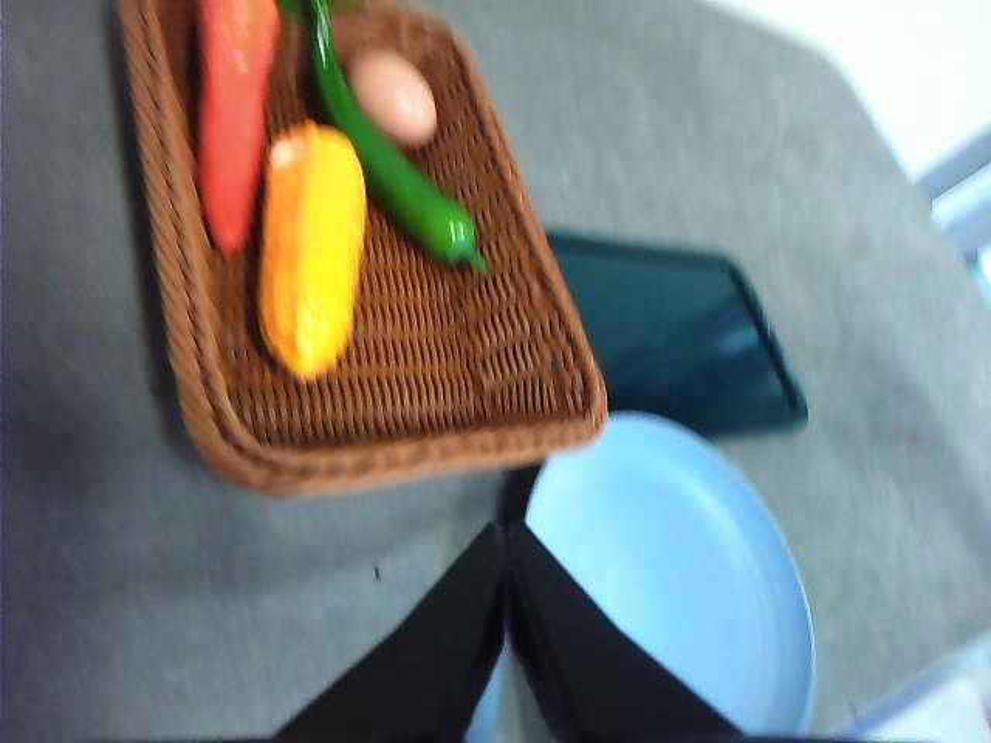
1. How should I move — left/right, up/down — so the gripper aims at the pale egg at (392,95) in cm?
7 cm to the left / 8 cm up
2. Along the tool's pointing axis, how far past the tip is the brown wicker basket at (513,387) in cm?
24 cm
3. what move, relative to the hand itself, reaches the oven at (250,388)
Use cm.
not in frame
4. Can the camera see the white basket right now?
no
